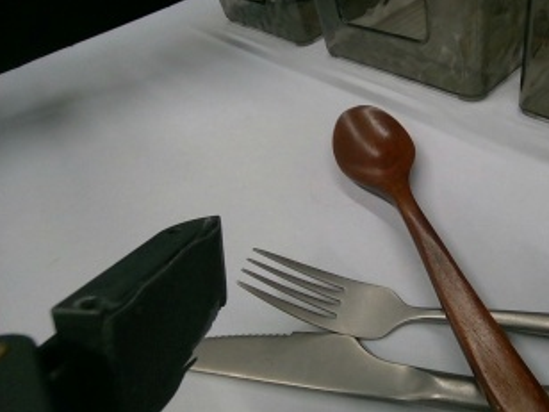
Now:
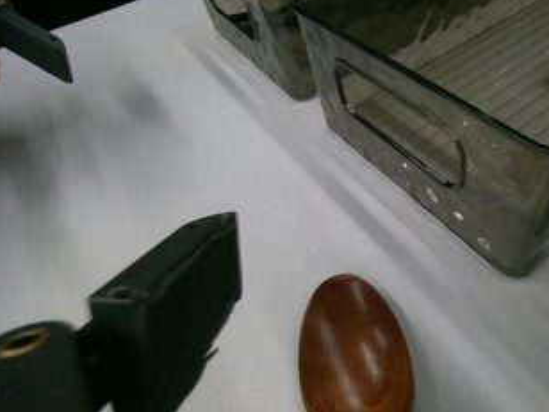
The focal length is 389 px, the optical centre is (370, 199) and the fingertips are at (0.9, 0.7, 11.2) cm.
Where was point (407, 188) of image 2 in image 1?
[394, 69]
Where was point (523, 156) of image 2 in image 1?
out of view
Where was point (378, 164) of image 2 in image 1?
[371, 62]
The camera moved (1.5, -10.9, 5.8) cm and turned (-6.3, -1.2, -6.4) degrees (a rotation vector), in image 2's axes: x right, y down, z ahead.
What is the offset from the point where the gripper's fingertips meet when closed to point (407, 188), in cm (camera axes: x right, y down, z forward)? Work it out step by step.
Match in image 1: (394, 69)
Lens distortion: small
With the camera's turn undone = (394, 69) rotated by (6.3, 1.2, 6.4) degrees = (421, 23)
Parallax in y = 23 − 188 = -165 px
Pixels from centre = 23 − 199 = -176 px
Depth = (focal length × move down − pixels from centre × move ahead) / parallax = (389 × (-10.9) − (-176) × 5.8) / (-165) = (-4240.1 − (-1020.8)) / (-165) = -3219.3 / (-165) = 19.5 cm
Right of the camera = (x − centre x) × depth / focal length = (407 − 370) × 19.5 / 389 = 1.9 cm
Down from the camera = (y − centre y) × depth / focal length = (188 − 199) × 19.5 / 389 = -0.6 cm
From the fingertips = (right, down, depth) − fingertips = (1.9, -0.6, 19.5) − (0.9, 0.7, 11.2) = (1.0, -1.3, 8.3) cm
Would closing now pinch that exact spot? no
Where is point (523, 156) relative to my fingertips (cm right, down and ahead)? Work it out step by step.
Match in image 1: out of view, so can't triangulate
Depth by eye ≈ 11.6 cm
Right of the camera = (x − centre x) × depth / focal length = (523 − 370) × 11.6 / 389 = 4.6 cm
Down from the camera = (y − centre y) × depth / focal length = (156 − 199) × 11.6 / 389 = -1.3 cm
From the fingertips = (right, down, depth) − fingertips = (4.6, -1.3, 11.6) − (0.9, 0.7, 11.2) = (3.7, -2.0, 0.4) cm
Would closing now pinch that exact spot? maybe
